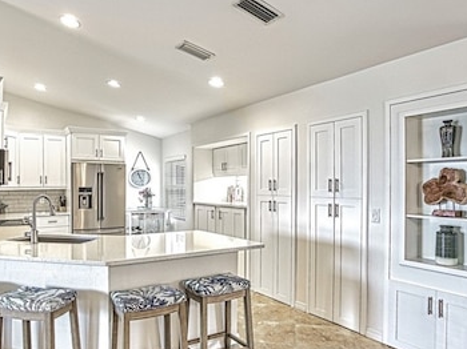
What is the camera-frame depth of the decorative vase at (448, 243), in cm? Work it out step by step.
Edges: (447, 225), (446, 266)
Real size parallel to the image plane ≈ 31.0 cm
Apparent size = √((447 - 446)² + (266 - 225)²) = 41 px
Focal length ≈ 380 px
Distance = focal length · real size / apparent size = 380 · 31.0 / 41 = 287.3 cm
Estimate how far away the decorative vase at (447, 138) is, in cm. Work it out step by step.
Edges: (448, 119), (448, 157)
Real size parallel to the image plane ≈ 29.2 cm
Apparent size = 157 - 119 = 38 px
Distance = focal length · real size / apparent size = 380 · 29.2 / 38 = 292.0 cm
